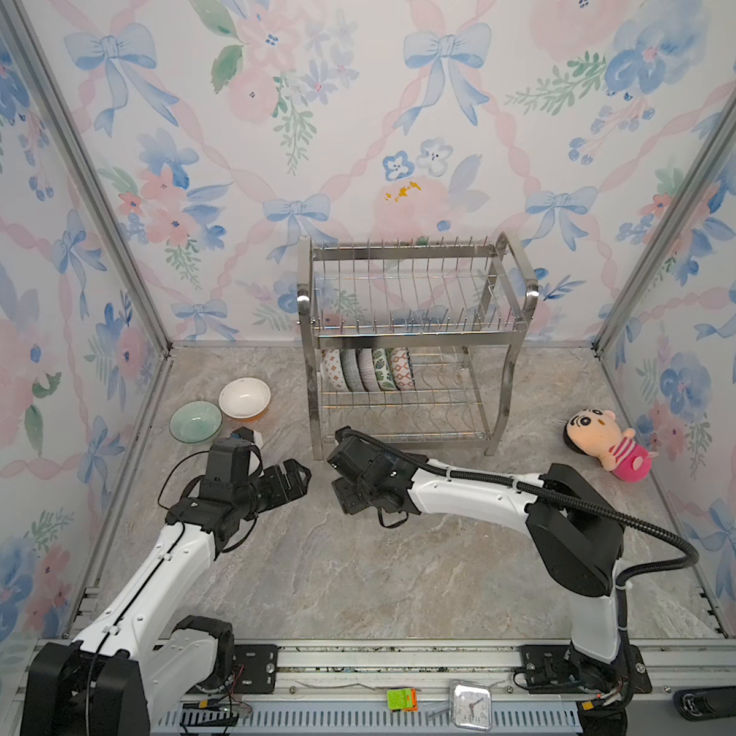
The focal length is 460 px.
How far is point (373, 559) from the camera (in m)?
0.875
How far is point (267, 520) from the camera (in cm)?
92.0
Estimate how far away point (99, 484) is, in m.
0.970
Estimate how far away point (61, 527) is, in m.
0.839
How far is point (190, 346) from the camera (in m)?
1.236
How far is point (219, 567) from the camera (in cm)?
86.4
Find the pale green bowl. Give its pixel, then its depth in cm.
(193, 422), 104.0 cm
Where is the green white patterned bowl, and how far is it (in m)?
(332, 361), 1.022 m
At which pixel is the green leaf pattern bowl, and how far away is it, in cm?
(383, 371), 102.0 cm
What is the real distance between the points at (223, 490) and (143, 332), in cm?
71.1
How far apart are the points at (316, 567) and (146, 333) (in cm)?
75.3
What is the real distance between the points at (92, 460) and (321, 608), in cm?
55.1
